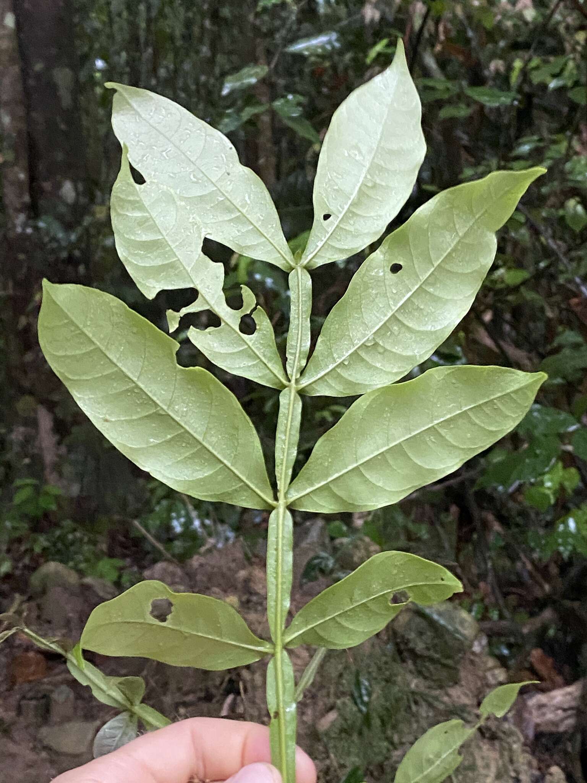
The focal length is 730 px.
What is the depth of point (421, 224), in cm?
21.4
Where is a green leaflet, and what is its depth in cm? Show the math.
Location: (412, 436)
Edge pixels: (289, 497), (541, 372)
Size in pixels = √((541 − 289)² + (497 − 372)²) = 281 px
Physical size ≈ 8.3 cm
Depth = focal length × physical size / size in pixels = 730 × 8.3 / 281 = 21.6 cm
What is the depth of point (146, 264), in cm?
21.4
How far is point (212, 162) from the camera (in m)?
0.22
